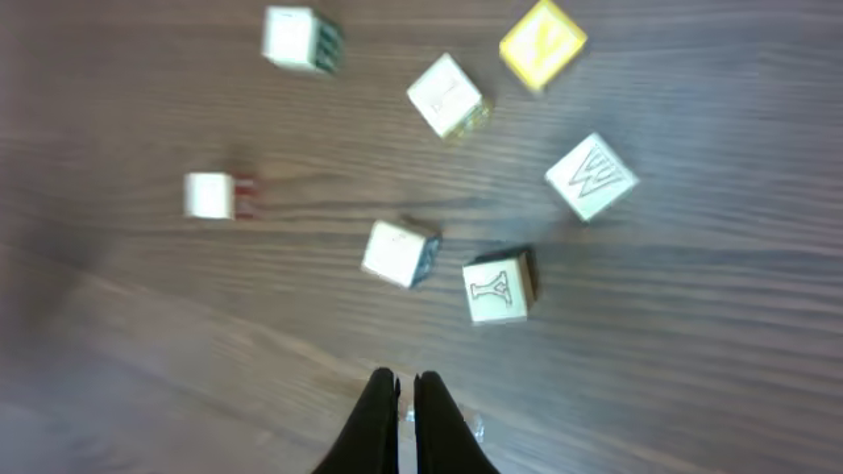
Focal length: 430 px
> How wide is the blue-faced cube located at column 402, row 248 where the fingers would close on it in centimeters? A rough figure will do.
4 centimetres.
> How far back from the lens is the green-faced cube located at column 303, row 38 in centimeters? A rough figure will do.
25 centimetres.
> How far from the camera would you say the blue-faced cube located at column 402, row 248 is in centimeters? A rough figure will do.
23 centimetres.
